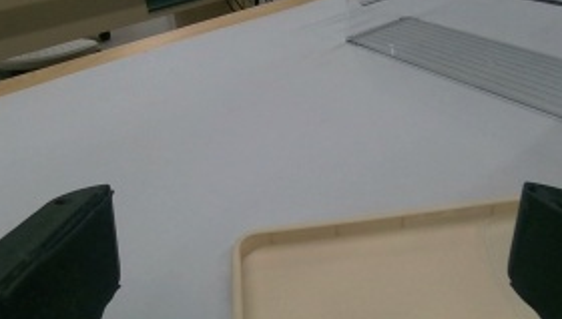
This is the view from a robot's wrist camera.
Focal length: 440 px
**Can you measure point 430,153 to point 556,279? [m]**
I'd say 0.186m.

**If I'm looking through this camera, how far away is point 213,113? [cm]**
32.0cm or so.

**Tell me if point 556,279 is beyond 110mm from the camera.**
nope

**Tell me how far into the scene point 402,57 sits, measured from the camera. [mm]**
381mm from the camera.

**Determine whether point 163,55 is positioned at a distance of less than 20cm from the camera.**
nope

